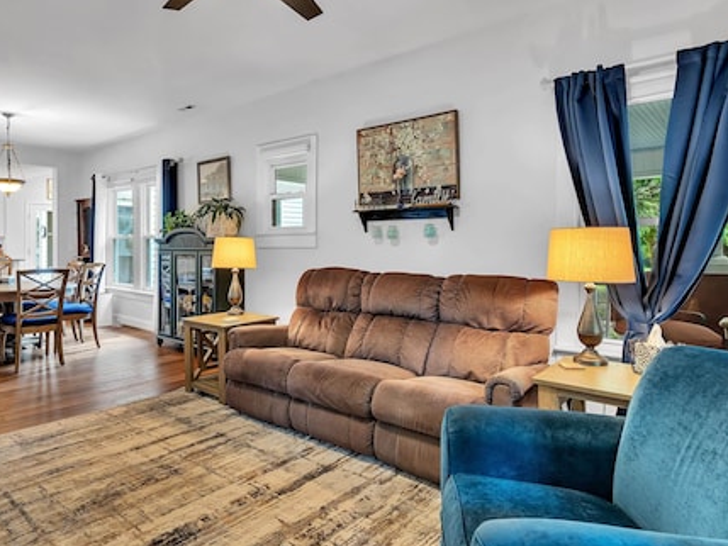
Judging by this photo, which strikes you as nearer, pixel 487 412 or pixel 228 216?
pixel 487 412

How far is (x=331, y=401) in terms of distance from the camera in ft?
9.58

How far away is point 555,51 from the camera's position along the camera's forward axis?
317cm

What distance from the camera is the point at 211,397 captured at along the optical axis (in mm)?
3816

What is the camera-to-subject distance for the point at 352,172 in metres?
4.19

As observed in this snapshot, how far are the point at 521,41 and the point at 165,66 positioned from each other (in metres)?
2.68

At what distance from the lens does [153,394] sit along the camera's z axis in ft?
12.7

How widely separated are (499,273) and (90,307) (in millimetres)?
4340

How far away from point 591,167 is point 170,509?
9.03 ft

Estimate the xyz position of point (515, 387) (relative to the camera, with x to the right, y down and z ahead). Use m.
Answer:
(0.67, 0.51, 2.45)

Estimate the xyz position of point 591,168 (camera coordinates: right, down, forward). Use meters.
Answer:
(1.24, -0.59, 2.95)

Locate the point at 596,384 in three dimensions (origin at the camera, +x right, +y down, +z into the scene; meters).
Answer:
(0.96, 0.46, 2.30)

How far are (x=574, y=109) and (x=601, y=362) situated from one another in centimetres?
141

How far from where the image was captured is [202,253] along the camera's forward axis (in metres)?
5.08

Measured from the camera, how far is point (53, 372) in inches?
175

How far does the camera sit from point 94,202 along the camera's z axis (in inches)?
272

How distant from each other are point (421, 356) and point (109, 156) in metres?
5.79

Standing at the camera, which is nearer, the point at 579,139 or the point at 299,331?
the point at 579,139

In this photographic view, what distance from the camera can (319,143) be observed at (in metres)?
4.40

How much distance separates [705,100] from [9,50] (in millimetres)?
4333

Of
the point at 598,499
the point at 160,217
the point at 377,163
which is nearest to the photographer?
the point at 598,499

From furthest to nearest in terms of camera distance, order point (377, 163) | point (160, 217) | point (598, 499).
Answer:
point (160, 217)
point (377, 163)
point (598, 499)

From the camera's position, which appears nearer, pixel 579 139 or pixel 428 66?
pixel 579 139
